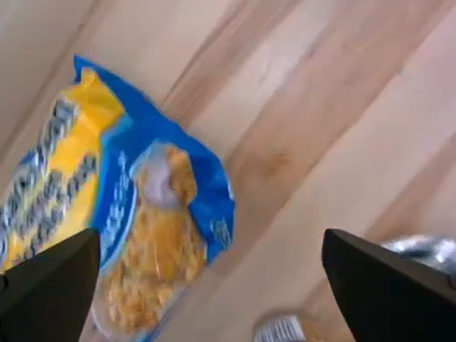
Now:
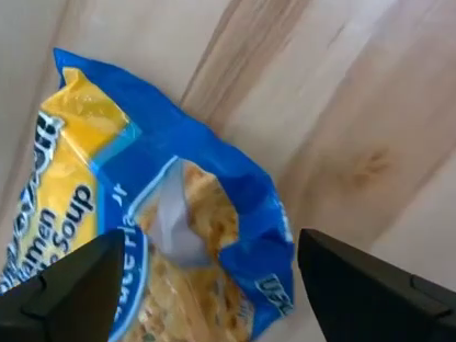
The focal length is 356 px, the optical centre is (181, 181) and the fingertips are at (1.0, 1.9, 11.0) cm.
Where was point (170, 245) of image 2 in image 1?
[158, 195]
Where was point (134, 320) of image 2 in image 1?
[117, 259]
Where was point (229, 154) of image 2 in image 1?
[193, 143]
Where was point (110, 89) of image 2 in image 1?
[115, 89]
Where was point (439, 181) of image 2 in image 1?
[316, 172]
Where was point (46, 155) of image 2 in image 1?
[62, 128]
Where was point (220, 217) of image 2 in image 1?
[186, 185]
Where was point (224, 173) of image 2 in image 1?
[192, 153]
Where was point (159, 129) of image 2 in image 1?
[149, 120]
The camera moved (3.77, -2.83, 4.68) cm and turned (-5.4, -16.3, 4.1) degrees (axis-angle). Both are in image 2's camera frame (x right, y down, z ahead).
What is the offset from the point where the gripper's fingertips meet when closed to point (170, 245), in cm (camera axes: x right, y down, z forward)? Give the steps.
In image 1: (158, 195)
Lens distortion: small
Without the rotation = (158, 195) rotated by (5.4, 16.3, -4.1) degrees = (260, 159)
Disparity in x = 260 - 170 = 90 px
Pixels from centre = 260 - 181 = 79 px
Depth = (focal length × move right - pixels from centre × move ahead) / disparity = (356 × 3.77 - 79 × 4.68) / 90 = (1342.12 - 369.72) / 90 = 972.4 / 90 = 10.8 cm
Right of the camera = (x - centre x) × depth / focal length = (170 - 181) × 10.8 / 356 = -0.3 cm
Down from the camera = (y - centre y) × depth / focal length = (245 - 181) × 10.8 / 356 = 1.9 cm
Offset = (right, down, depth) - fingertips = (-0.3, 1.9, 10.8) - (1.0, 1.9, 11.0) = (-1.3, 0.0, -0.2) cm
Between the fingers? yes
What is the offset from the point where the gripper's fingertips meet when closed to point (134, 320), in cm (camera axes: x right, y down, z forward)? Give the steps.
In image 1: (117, 259)
Lens distortion: small
Without the rotation = (117, 259) rotated by (5.4, 16.3, -4.1) degrees = (224, 224)
Disparity in y = 224 - 320 = -96 px
Pixels from centre = 224 - 181 = 43 px
Depth = (focal length × move down - pixels from centre × move ahead) / disparity = (356 × (-2.83) - 43 × 4.68) / (-96) = (-1007.48 - 201.24) / (-96) = -1208.72 / (-96) = 12.6 cm
Right of the camera = (x - centre x) × depth / focal length = (134 - 181) × 12.6 / 356 = -1.7 cm
Down from the camera = (y - centre y) × depth / focal length = (320 - 181) × 12.6 / 356 = 4.9 cm
Offset = (right, down, depth) - fingertips = (-1.7, 4.9, 12.6) - (1.0, 1.9, 11.0) = (-2.7, 3.0, 1.6) cm
Between the fingers? no
